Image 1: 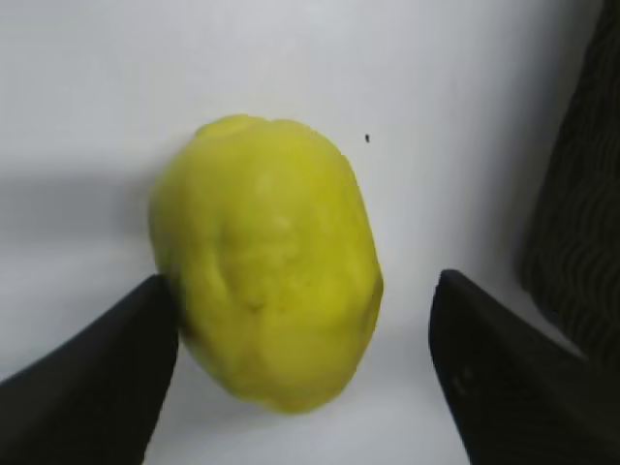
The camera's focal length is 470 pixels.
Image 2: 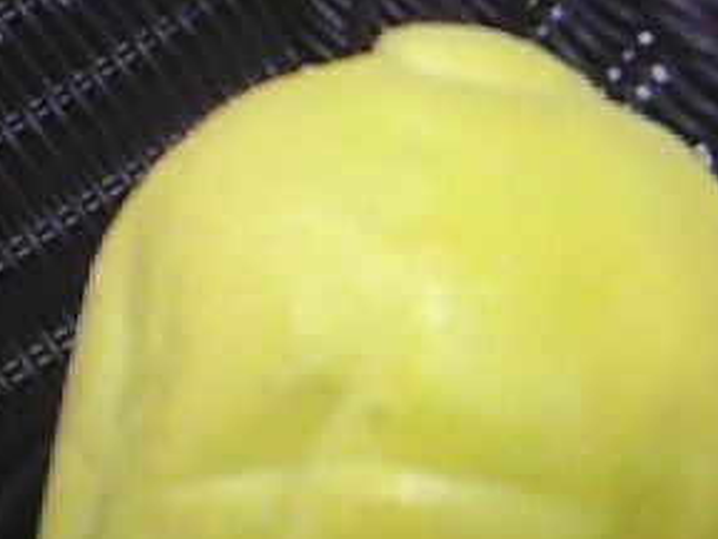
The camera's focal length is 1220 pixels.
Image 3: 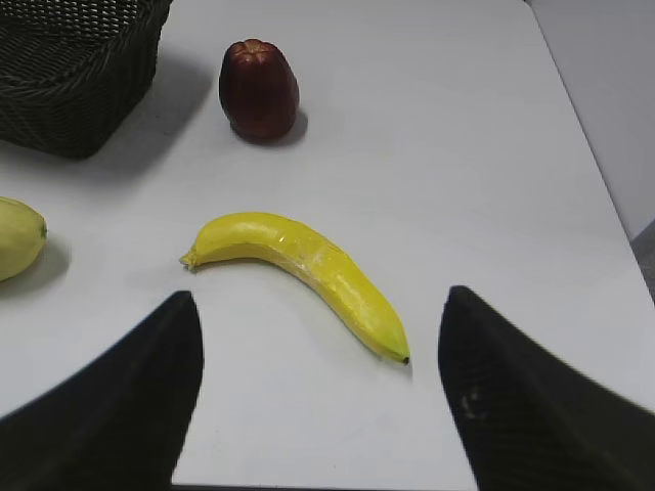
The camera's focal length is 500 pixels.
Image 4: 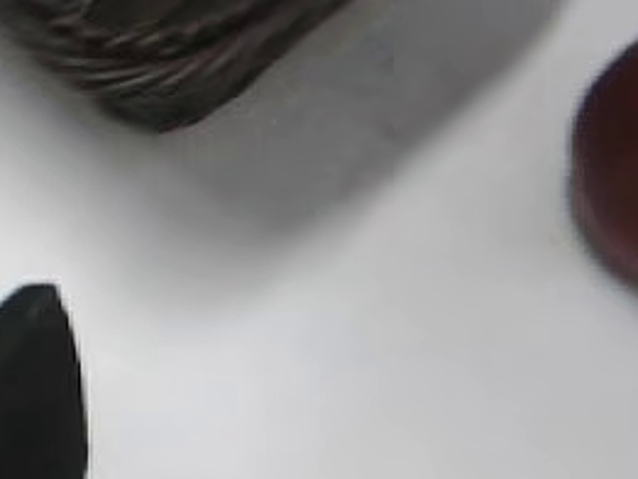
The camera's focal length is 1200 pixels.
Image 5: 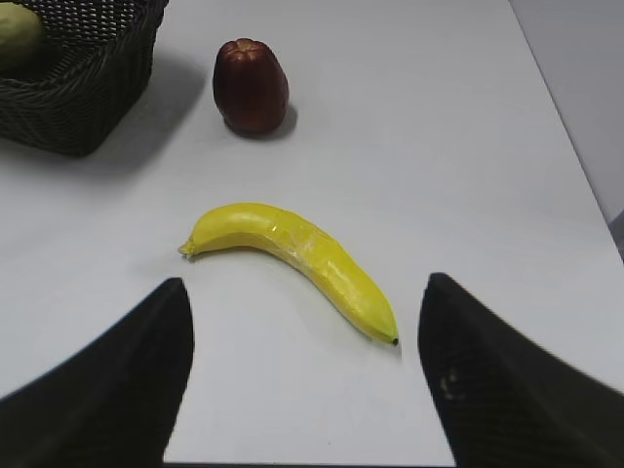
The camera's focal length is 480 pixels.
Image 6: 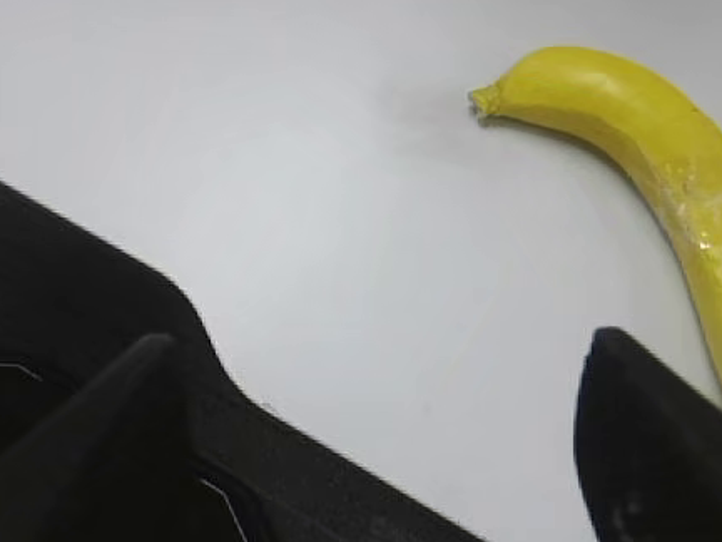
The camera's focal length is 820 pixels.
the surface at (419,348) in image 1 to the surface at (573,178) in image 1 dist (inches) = 3.2
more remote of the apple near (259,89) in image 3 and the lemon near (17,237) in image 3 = apple
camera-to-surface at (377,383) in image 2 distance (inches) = 3.0
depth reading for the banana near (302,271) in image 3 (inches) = 14.1
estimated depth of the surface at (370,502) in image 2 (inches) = 2.9
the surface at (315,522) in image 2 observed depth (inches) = 2.9
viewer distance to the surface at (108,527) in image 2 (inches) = 3.3
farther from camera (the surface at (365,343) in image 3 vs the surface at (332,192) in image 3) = surface at (332,192) in image 3
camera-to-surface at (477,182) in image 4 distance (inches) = 14.6
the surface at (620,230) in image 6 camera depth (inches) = 12.5
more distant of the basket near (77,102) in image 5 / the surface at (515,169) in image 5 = surface at (515,169) in image 5
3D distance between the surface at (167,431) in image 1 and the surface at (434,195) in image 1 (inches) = 4.9
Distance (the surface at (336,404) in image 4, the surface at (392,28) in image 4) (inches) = 4.9
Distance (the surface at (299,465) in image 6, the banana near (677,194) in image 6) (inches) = 36.0
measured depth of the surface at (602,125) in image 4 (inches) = 12.7
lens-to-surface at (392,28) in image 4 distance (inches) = 15.3
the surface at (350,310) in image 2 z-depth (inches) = 3.0
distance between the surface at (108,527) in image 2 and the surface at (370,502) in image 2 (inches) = 0.8
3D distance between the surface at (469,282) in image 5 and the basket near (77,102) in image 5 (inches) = 13.2
